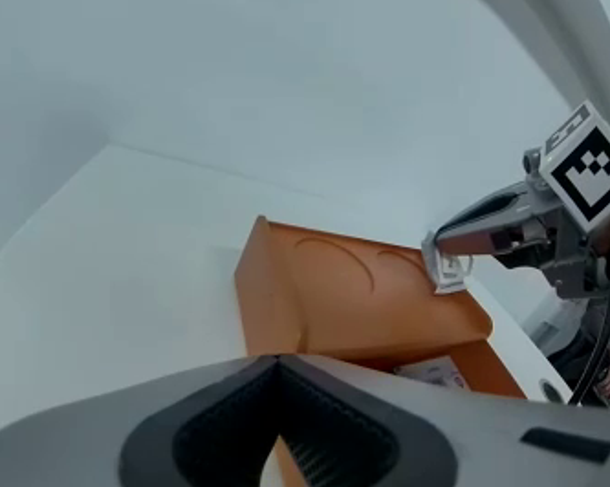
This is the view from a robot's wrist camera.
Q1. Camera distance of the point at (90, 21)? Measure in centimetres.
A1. 29.1 cm

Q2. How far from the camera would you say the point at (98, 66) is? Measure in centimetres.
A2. 33.9 cm

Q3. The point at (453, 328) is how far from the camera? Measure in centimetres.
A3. 25.4 cm

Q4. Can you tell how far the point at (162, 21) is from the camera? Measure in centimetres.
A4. 33.5 cm

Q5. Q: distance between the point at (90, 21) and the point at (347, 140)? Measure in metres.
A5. 0.535 m

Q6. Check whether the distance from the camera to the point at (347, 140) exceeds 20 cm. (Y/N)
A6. Y

